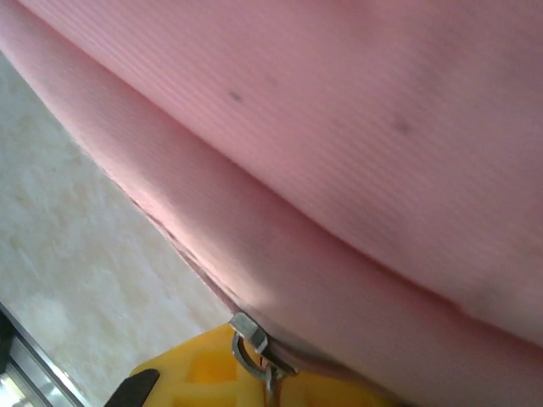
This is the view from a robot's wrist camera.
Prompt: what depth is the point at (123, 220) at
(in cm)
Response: 19.3 cm

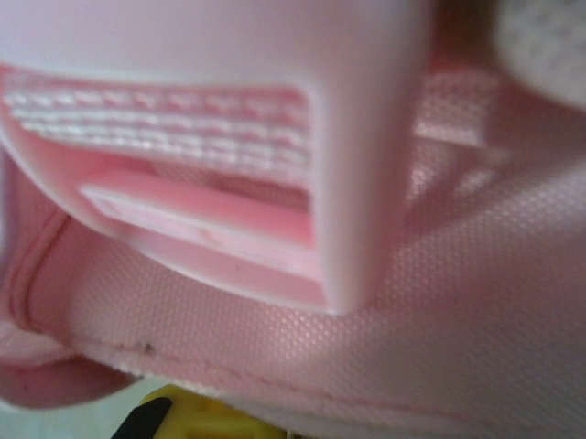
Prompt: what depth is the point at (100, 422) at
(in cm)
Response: 9.9 cm

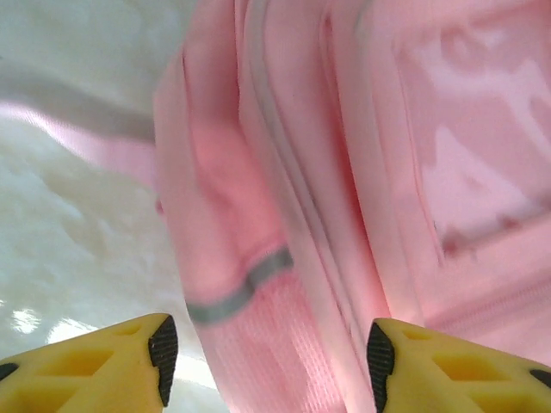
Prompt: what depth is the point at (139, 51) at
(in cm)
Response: 17.5 cm

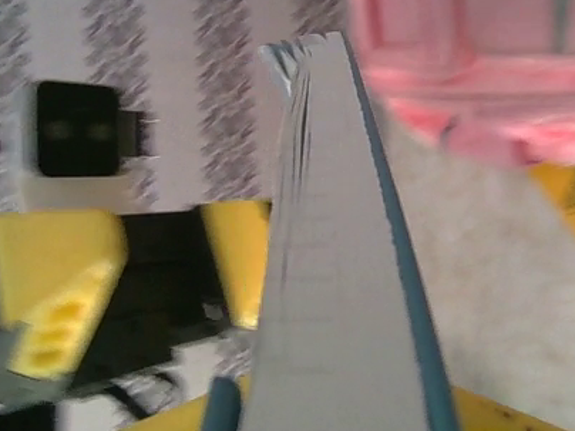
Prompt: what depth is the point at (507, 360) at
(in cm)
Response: 51.1 cm

